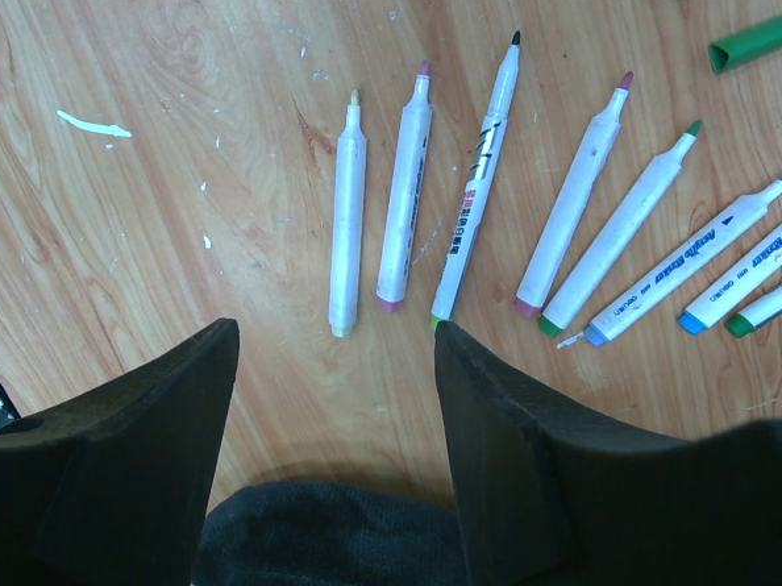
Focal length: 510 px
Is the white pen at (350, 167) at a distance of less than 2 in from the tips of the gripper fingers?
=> No.
